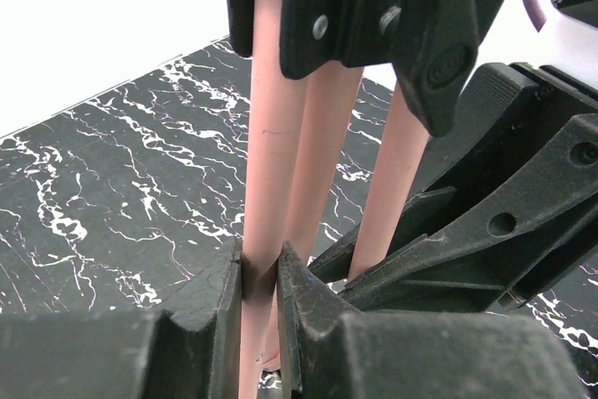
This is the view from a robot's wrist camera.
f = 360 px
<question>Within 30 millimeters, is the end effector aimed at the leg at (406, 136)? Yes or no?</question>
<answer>No</answer>
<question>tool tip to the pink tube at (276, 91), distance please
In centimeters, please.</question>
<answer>7.5 centimeters</answer>
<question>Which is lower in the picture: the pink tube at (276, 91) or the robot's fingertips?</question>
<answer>The robot's fingertips</answer>
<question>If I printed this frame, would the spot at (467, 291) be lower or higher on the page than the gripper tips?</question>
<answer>Lower</answer>
